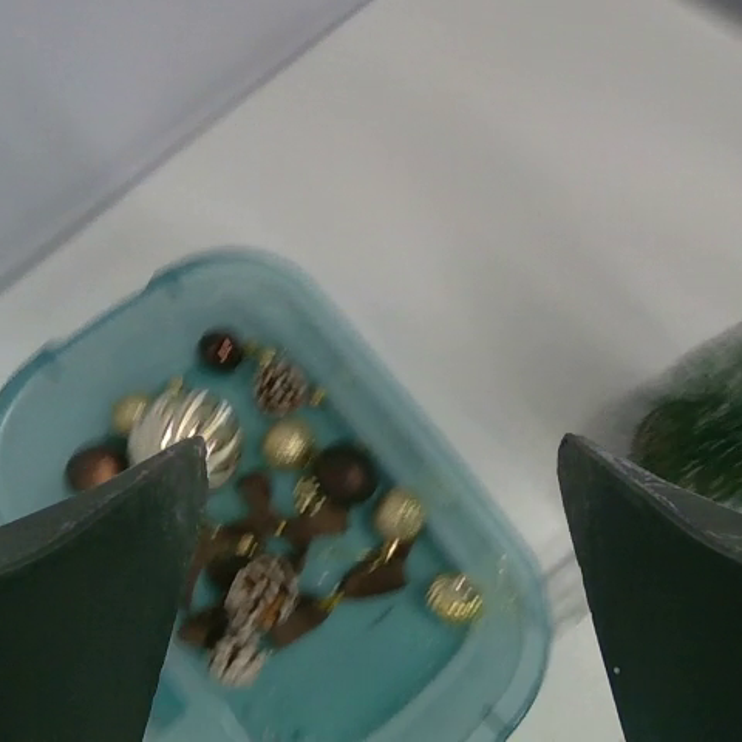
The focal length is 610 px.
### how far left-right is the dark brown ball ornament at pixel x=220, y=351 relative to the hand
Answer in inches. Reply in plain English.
The lateral move that lines the hand up with the dark brown ball ornament at pixel x=220, y=351 is 4.9 in left.

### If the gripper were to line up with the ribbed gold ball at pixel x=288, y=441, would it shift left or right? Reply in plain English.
To reach the ribbed gold ball at pixel x=288, y=441, the hand has to go left.

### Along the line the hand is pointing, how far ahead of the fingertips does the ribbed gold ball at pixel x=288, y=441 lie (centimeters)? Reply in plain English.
In the gripper's forward direction, the gap from the tips to the ribbed gold ball at pixel x=288, y=441 measures 15.9 cm.

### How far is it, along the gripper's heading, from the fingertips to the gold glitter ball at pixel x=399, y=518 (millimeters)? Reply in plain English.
Along where the gripper points, the separation between its tips and the gold glitter ball at pixel x=399, y=518 is 109 mm.

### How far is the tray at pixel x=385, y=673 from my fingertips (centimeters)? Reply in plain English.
The gap from the gripper tips to the tray at pixel x=385, y=673 is around 32.5 cm.

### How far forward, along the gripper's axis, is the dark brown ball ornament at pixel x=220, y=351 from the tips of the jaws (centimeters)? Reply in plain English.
The forward offset of the dark brown ball ornament at pixel x=220, y=351 from the gripper's fingertips along the gripper's pointing direction is 22.5 cm.

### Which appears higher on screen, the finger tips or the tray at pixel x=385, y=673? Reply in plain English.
The finger tips are higher in the frame.

